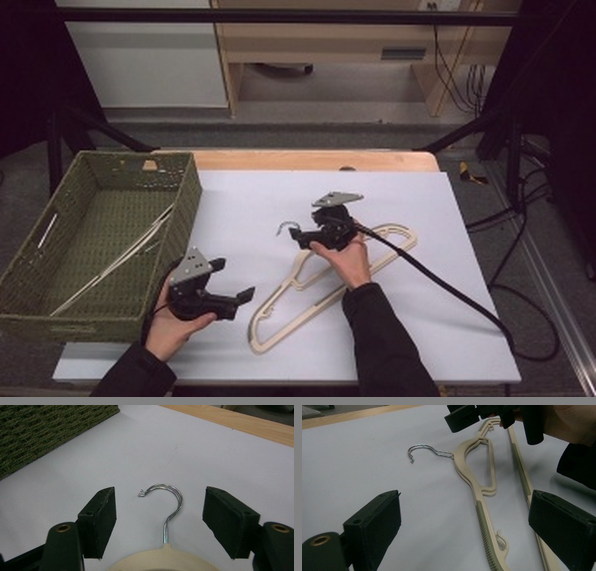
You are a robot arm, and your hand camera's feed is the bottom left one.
- the metal hook located at column 180, row 502 distance from the spot at column 18, row 528: 199 mm
- far object the spot at column 156, row 419 vs the metal hook located at column 180, row 502: The spot at column 156, row 419
- z offset the spot at column 18, row 546 from the spot at column 45, row 547: 112 mm
- camera depth of the spot at column 162, row 481: 204 mm
- distance the spot at column 138, row 427 to the spot at column 272, row 528: 268 mm
